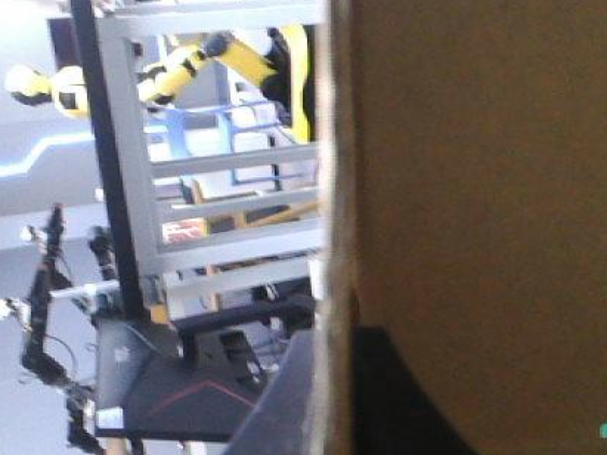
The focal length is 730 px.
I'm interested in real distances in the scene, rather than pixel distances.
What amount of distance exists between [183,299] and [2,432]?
2.332 meters

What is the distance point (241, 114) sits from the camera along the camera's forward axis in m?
3.753

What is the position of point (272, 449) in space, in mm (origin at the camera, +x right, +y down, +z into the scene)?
(-3, 25, 83)

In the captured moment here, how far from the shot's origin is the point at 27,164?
4.980 m

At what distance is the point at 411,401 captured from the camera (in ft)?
0.302

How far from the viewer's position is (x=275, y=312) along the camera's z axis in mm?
1580

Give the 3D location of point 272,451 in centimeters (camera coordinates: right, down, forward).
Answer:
(-0.3, 2.5, 8.3)

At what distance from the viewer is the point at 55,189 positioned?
509.8cm

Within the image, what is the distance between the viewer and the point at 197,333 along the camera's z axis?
1.533 meters

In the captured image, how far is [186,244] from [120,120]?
0.358m

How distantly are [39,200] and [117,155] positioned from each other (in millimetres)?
3770

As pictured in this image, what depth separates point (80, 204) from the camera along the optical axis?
5.170m

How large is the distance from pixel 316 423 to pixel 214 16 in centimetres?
175.6

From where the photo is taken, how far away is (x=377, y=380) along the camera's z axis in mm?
97

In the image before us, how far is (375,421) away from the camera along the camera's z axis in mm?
88

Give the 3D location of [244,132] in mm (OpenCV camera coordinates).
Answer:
(-300, -487, 3711)
